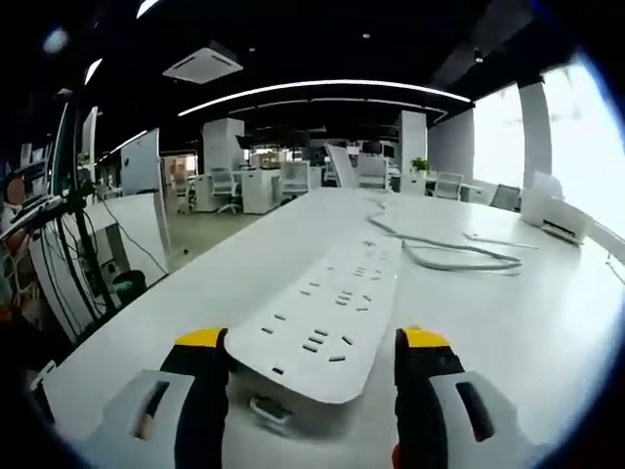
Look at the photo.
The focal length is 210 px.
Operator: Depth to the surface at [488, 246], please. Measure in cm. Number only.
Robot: 30.2
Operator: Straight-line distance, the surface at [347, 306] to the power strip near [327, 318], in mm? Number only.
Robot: 18
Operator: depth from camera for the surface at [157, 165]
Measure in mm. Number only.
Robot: 1441
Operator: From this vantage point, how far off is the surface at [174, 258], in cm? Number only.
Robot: 185.2
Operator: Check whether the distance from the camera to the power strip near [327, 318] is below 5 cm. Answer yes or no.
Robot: No.
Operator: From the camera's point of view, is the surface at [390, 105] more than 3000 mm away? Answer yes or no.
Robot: Yes.
